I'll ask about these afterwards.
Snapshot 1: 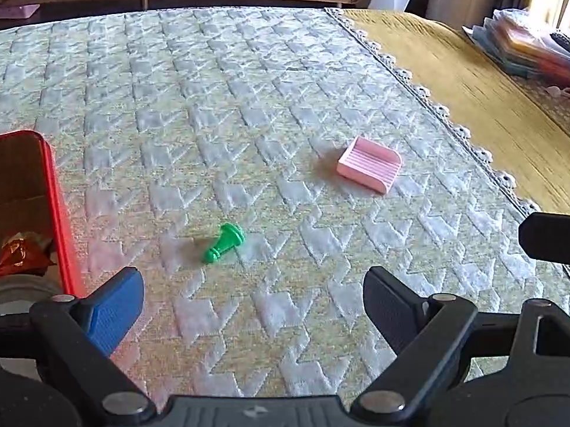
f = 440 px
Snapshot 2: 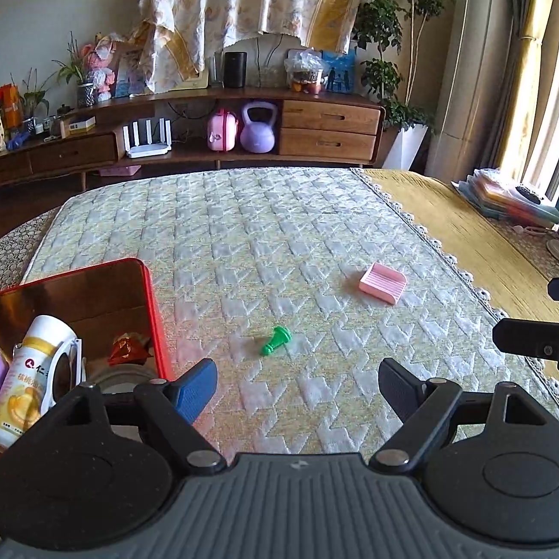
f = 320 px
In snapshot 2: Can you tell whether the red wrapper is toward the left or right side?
left

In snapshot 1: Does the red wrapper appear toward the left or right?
left

